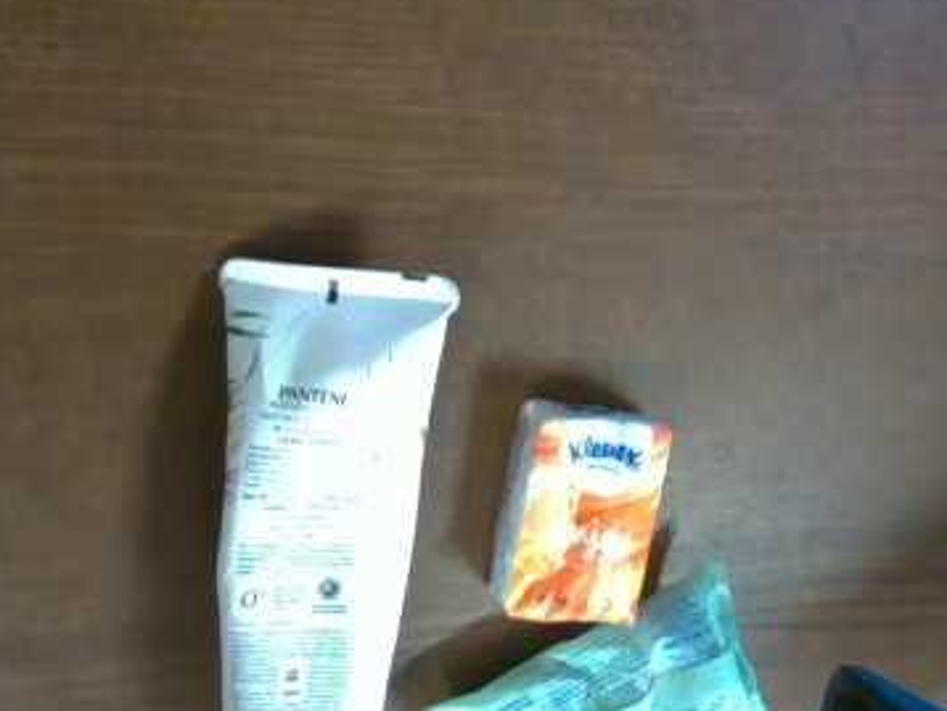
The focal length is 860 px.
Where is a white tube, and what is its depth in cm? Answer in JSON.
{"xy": [334, 331], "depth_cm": 26.3}
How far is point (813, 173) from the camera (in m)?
0.316
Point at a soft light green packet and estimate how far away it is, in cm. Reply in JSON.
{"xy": [628, 709], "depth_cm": 31.1}
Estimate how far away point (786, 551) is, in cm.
35.3
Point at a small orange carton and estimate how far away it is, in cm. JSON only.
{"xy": [588, 466], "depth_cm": 29.3}
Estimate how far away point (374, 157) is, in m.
0.280
